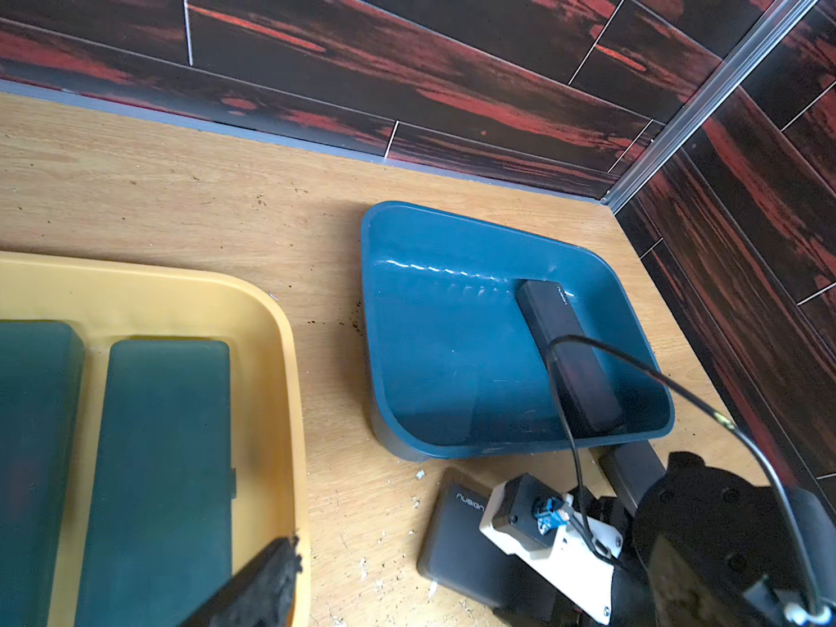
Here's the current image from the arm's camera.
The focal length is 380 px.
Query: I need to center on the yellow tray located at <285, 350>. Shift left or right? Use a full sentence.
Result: To grasp the yellow tray located at <285, 350>, the jaws have to slide left.
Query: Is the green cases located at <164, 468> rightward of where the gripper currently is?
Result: No.
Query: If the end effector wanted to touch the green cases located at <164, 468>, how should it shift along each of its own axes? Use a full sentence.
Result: Measured from the fingertips in the gripper frame, the green cases located at <164, 468> lies 187 mm left, 85 mm down and 114 mm forward.
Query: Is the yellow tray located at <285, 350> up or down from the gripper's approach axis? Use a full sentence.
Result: For pointing at the yellow tray located at <285, 350>, the required vertical shift in the end effector's frame is down.
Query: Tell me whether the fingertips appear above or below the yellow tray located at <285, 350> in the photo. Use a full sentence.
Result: In the photo, the fingertips are below the yellow tray located at <285, 350>.
